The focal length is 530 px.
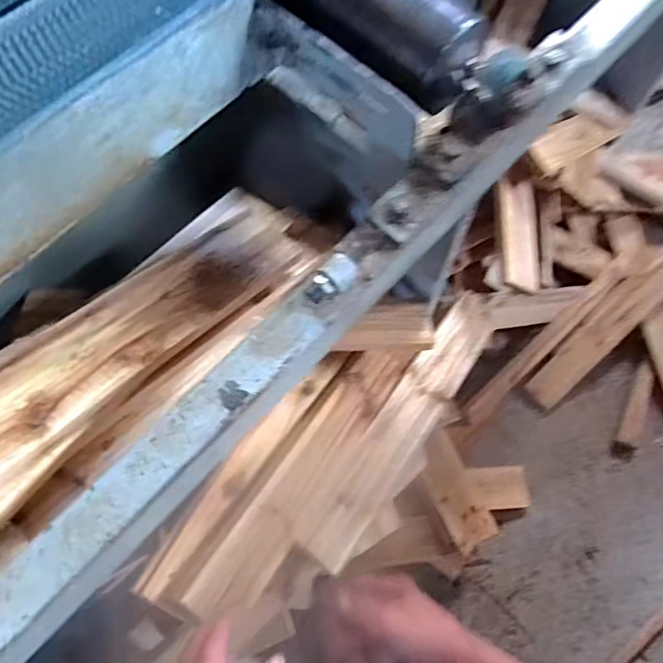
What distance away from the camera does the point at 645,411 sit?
1093mm

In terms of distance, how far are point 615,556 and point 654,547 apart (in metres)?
0.082

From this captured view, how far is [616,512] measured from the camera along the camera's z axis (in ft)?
3.462

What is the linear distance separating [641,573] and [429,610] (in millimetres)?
843

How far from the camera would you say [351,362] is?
74.0 cm

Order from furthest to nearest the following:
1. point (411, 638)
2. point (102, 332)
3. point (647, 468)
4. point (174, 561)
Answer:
point (647, 468) > point (174, 561) > point (102, 332) > point (411, 638)

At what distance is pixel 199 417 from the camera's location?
389 millimetres

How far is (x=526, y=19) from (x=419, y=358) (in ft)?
2.398

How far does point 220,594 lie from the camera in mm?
547

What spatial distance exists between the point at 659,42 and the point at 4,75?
3.520 feet

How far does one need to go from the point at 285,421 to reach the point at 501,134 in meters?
0.424

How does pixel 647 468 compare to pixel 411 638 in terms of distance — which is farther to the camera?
pixel 647 468

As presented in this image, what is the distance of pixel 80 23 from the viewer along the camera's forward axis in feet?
1.238

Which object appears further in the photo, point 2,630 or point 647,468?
point 647,468

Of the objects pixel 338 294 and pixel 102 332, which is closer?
pixel 338 294

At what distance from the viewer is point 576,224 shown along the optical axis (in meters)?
1.138

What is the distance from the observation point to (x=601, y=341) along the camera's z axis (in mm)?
1104

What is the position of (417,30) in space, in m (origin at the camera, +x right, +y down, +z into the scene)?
(0.064, -0.220, 0.385)

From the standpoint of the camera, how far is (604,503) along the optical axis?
1.061m

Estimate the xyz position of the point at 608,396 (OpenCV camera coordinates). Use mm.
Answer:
(607, 142, 1107)

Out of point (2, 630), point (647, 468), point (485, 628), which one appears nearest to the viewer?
point (2, 630)

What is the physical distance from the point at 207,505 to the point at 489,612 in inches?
26.42

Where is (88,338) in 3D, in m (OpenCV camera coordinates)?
(-0.204, 0.006, 0.474)
